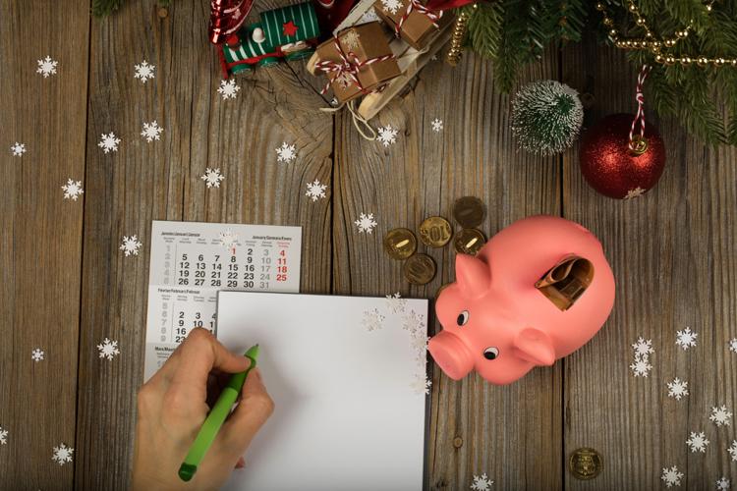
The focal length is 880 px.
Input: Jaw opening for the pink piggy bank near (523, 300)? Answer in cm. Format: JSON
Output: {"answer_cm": 8.7}
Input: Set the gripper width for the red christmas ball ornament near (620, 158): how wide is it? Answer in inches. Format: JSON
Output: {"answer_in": 2.3}
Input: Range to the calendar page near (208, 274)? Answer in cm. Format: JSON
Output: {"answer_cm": 65.4}
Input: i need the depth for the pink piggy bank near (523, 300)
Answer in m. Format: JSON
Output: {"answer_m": 0.563}
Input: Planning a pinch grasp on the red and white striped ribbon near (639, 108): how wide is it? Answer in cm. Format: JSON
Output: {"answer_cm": 0.5}
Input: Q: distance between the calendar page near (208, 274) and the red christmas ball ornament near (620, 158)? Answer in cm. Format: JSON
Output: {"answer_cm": 30.6}
